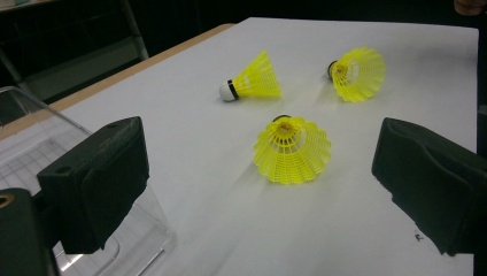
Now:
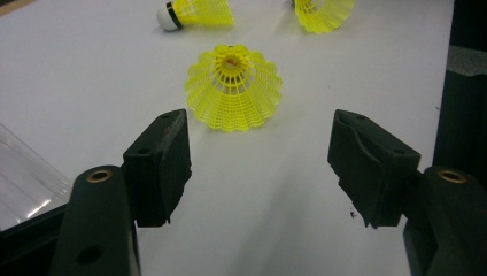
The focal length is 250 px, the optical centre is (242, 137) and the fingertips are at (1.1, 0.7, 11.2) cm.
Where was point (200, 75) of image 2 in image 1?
[263, 139]
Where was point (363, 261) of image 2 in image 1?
out of view
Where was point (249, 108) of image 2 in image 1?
[302, 165]
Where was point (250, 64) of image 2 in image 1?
[302, 130]
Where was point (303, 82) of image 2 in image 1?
[346, 143]
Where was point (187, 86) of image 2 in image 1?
[255, 148]
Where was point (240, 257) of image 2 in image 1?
out of view
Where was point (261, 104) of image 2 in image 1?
[312, 162]
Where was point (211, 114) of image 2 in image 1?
[271, 169]
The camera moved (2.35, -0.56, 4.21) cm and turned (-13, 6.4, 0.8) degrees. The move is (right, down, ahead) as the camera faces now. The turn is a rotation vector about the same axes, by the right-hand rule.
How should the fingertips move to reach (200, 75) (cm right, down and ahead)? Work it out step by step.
In image 1: (263, 139)
Lens distortion: small
With the camera's turn undone = (263, 139) rotated by (13, -6.4, -0.8) degrees = (235, 81)
Shift in x = 235 - 200 = 35 px
Pixels from centre = 235 - 242 = -7 px
Depth = (focal length · move right - pixels from centre · move ahead) / shift = (250 · 2.35 - (-7) · 4.21) / 35 = (587.5 - (-29.47)) / 35 = 616.97 / 35 = 17.6 cm
Right of the camera = (x - centre x) · depth / focal length = (200 - 242) · 17.6 / 250 = -3.0 cm
Down from the camera = (y - centre y) · depth / focal length = (75 - 137) · 17.6 / 250 = -4.4 cm
From the fingertips = (right, down, depth) - fingertips = (-3.0, -4.4, 17.6) - (1.1, 0.7, 11.2) = (-4.1, -5.1, 6.4) cm
Between the fingers? no
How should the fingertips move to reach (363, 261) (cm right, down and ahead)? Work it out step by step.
In image 1: out of view, so can't triangulate
Depth ≈ 12.7 cm
Right of the camera = (x - centre x) · depth / focal length = (363 - 242) · 12.7 / 250 = 6.1 cm
Down from the camera = (y - centre y) · depth / focal length = (261 - 137) · 12.7 / 250 = 6.3 cm
From the fingertips = (right, down, depth) - fingertips = (6.1, 6.3, 12.7) - (1.1, 0.7, 11.2) = (5.0, 5.6, 1.5) cm
Between the fingers? no
